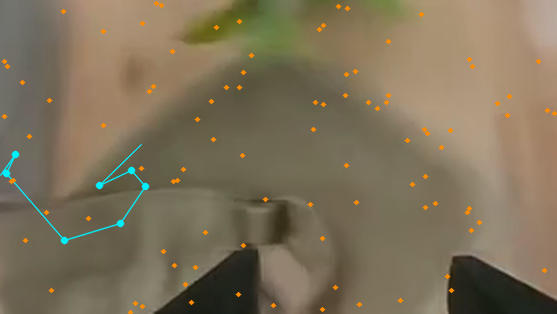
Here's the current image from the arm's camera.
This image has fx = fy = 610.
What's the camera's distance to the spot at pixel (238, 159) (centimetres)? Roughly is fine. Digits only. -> 32
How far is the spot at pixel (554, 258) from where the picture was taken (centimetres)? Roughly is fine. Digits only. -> 30
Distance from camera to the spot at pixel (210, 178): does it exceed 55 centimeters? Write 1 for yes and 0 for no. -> 0
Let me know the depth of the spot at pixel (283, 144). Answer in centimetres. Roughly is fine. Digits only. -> 33
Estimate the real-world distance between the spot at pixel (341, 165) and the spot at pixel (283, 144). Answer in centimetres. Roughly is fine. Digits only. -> 3
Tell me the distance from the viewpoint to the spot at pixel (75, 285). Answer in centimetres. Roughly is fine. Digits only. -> 31
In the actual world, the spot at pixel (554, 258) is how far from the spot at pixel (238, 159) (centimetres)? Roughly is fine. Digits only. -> 17
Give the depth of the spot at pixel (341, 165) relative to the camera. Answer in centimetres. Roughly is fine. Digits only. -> 32
